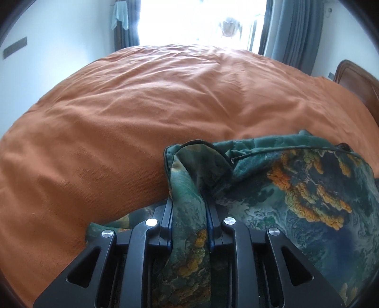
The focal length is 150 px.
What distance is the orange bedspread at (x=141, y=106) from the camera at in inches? It's about 6.2 in away.
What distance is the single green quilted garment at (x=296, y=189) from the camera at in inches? It's about 3.9 in away.
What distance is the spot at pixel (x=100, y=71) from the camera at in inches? It's about 11.3 in away.
